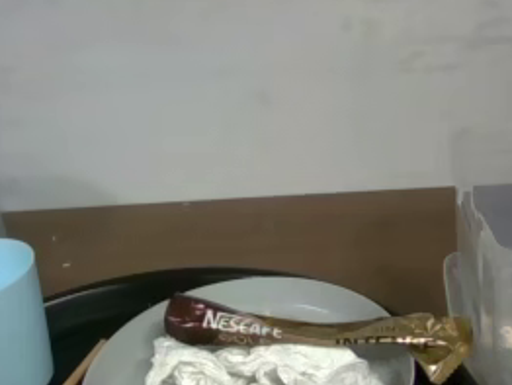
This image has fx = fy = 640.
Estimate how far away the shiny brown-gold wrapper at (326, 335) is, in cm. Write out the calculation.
True size ≈ 17.1 cm
Opposite edges: (165, 315), (467, 353)
Size in pixels = √((467 - 165)² + (353 - 315)²) = 304 px
Distance = focal length · true size / size in pixels = 640 · 17.1 / 304 = 36.0 cm
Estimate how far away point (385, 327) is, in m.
0.34
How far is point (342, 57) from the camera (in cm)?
55.8
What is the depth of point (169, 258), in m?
0.54
